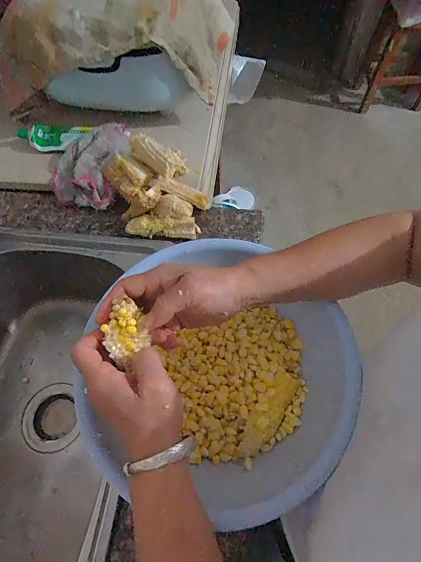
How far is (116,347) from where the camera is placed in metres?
0.28

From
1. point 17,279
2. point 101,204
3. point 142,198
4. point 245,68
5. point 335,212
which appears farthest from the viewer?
point 335,212

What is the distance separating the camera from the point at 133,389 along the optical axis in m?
0.25

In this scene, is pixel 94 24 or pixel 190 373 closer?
pixel 190 373

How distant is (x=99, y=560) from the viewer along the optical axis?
12.54 inches

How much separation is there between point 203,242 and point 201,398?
0.18m

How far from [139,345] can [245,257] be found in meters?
0.17

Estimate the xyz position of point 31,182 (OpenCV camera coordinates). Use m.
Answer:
(-0.313, -0.172, 0.561)

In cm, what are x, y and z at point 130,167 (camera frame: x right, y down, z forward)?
(-12.8, -18.0, 50.9)

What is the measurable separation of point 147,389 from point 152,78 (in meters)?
0.50

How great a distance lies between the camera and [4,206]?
0.55 m

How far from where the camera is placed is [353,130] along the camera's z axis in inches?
57.45

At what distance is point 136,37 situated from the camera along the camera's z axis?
46.4 centimetres

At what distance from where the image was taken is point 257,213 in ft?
1.72

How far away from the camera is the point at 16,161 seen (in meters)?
0.58

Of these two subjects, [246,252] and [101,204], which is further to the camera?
[101,204]

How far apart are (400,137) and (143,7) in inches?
54.06

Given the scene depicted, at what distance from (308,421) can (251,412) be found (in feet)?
0.19

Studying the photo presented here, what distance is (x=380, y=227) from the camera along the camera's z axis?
0.33 m

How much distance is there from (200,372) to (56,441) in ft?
1.17

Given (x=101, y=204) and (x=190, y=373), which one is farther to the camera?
(x=101, y=204)

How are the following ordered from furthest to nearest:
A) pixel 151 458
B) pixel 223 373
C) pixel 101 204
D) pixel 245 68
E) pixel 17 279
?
pixel 245 68 → pixel 17 279 → pixel 101 204 → pixel 223 373 → pixel 151 458

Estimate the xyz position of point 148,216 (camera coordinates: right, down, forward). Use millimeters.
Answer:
(-95, -98, 491)
